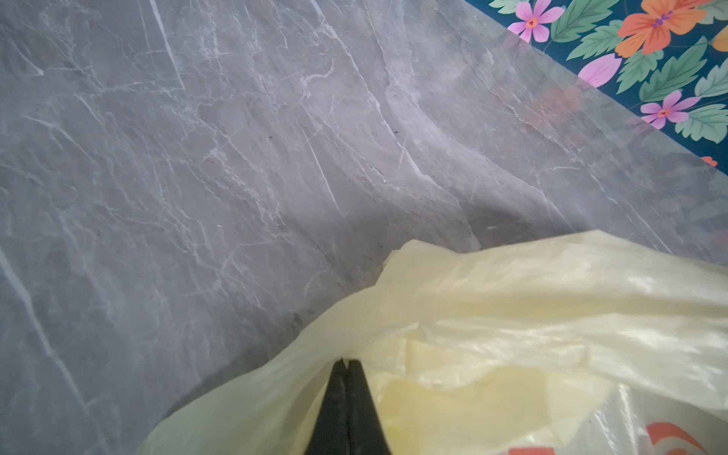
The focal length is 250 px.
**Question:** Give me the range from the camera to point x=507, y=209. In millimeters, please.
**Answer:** 218 millimeters

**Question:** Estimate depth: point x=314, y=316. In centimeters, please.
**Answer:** 14.3 centimeters

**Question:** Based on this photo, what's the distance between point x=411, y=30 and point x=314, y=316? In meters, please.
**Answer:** 0.281 meters

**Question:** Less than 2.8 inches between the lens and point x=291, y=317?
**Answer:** no

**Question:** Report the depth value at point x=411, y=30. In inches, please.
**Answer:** 10.4 inches

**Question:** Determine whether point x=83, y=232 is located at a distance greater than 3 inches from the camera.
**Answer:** yes

